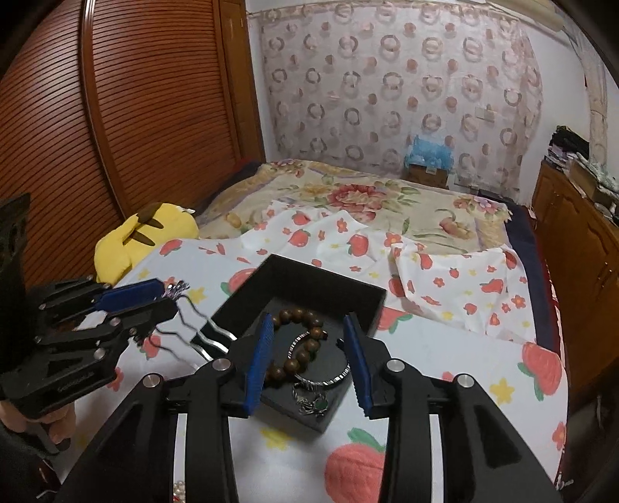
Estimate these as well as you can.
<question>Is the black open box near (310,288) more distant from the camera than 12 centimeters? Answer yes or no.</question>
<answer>yes</answer>
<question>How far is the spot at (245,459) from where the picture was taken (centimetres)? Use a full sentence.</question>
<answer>The depth of the spot at (245,459) is 14.6 centimeters.</answer>
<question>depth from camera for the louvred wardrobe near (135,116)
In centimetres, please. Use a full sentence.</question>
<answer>The z-distance from the camera to the louvred wardrobe near (135,116) is 59.6 centimeters.</answer>
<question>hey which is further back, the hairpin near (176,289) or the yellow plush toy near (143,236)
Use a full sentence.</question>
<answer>Comparing the hairpin near (176,289) with the yellow plush toy near (143,236), the object at greater depth is the yellow plush toy.</answer>
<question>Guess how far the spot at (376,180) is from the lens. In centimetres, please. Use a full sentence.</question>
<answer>The z-distance from the camera to the spot at (376,180) is 115.8 centimeters.</answer>
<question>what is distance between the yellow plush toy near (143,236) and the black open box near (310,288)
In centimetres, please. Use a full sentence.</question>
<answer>The vector from the yellow plush toy near (143,236) to the black open box near (310,288) has a length of 60.4 centimeters.</answer>
